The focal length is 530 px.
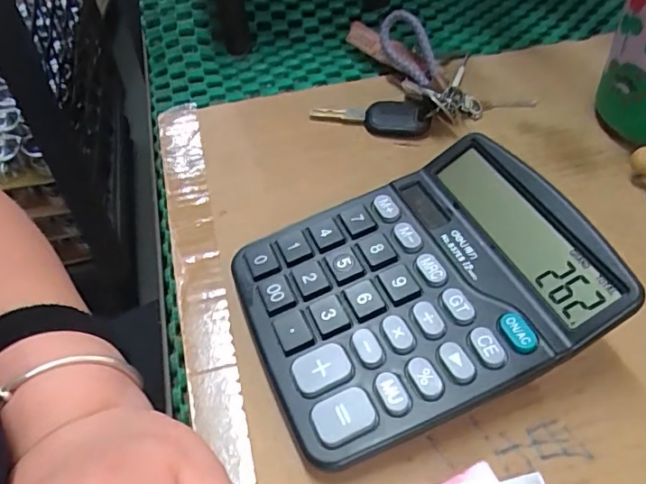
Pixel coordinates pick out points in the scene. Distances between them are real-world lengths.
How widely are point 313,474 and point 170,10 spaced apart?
0.378 meters

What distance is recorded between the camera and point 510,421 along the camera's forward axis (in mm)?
214

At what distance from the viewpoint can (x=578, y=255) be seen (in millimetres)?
220

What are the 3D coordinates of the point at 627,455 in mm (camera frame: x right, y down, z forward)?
(116, 82, 203)

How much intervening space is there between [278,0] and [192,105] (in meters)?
0.141

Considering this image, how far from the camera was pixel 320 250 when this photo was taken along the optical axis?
25.1cm

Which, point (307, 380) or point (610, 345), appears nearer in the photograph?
point (307, 380)

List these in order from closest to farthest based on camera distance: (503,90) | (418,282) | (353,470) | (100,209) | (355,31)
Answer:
1. (353,470)
2. (418,282)
3. (503,90)
4. (355,31)
5. (100,209)

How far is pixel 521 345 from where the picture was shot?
0.207 meters

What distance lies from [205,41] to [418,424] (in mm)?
346

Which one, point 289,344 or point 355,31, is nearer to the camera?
point 289,344

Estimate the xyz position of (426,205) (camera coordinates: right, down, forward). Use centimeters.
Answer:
(5.1, -1.8, 25.9)

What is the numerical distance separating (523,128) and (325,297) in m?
0.195

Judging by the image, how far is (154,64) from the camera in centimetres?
41.5

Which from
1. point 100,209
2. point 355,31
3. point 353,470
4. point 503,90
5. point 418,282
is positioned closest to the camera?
point 353,470

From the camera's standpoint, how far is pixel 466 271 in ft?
0.764

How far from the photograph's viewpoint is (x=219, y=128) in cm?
34.9

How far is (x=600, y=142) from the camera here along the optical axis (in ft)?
1.094

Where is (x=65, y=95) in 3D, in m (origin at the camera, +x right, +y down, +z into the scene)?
(-0.482, -0.275, 0.980)

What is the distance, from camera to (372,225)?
256 millimetres

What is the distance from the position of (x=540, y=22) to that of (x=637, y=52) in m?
0.177

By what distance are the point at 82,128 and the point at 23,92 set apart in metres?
0.159

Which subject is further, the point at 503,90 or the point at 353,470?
the point at 503,90
